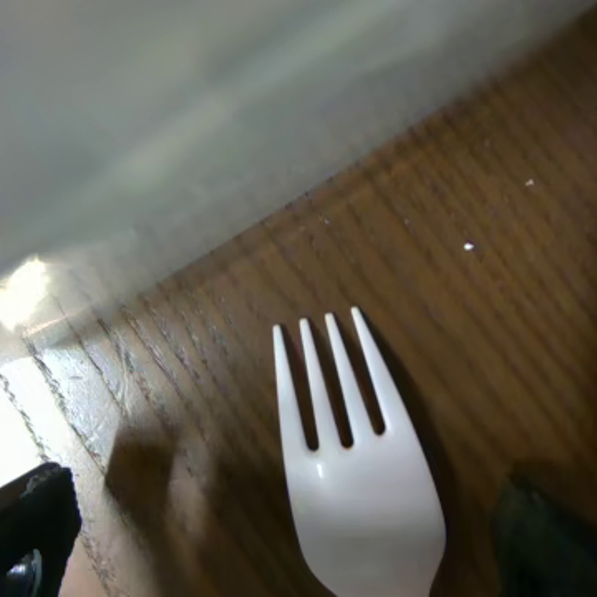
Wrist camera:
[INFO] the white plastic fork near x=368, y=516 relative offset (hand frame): right: 0.017 m, then down: 0.010 m, then forward: 0.005 m
